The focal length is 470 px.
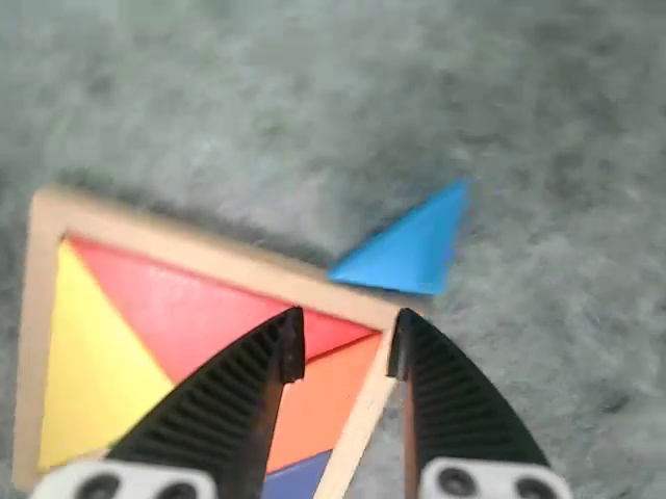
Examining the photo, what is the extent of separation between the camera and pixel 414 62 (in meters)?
0.13

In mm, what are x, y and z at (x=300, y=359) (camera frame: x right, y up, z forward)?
(-11, -28, 119)

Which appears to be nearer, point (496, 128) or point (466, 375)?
point (466, 375)

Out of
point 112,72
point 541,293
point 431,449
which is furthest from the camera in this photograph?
point 541,293

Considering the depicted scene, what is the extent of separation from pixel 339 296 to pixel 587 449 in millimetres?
115

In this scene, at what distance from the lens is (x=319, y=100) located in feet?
0.44

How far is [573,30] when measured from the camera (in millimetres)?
125

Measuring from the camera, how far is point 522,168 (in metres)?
0.14

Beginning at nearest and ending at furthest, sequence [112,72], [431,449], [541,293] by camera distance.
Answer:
1. [431,449]
2. [112,72]
3. [541,293]

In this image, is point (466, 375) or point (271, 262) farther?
point (271, 262)

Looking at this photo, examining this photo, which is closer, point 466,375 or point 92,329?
point 466,375

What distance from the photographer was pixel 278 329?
0.377ft

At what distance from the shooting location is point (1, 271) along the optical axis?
6.12 inches

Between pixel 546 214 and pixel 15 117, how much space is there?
16.1 cm

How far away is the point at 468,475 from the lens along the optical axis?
7.3 cm

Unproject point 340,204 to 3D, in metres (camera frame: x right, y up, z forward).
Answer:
(-0.001, 0.014, 0.144)

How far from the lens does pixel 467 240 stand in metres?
0.15

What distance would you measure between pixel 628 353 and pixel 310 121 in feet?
0.43

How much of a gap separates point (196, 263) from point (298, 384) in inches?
2.07

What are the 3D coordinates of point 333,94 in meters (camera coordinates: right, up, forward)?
(-0.003, 0.044, 0.133)

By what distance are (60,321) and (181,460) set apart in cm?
9.7

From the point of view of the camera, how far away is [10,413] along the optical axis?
0.582ft
